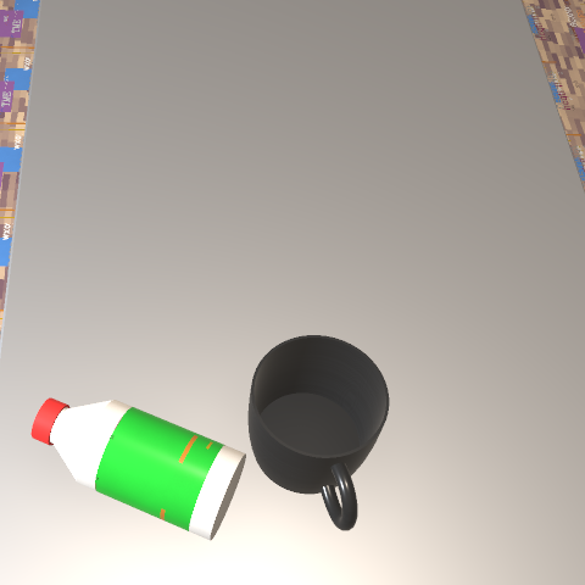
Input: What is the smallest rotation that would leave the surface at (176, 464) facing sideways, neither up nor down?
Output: Approximately 79 degrees
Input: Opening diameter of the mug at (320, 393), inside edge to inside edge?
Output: Approximately 8.8 centimeters
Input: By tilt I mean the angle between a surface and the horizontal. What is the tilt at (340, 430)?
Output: Approximately 0 degrees
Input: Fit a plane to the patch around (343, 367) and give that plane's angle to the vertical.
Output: Approximately 3 degrees
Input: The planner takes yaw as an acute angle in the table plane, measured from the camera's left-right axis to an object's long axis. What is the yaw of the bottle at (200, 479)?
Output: Approximately 21 degrees
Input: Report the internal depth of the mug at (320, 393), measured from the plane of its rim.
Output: Approximately 6.9 centimeters
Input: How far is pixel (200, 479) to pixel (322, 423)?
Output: Approximately 12.6 centimeters
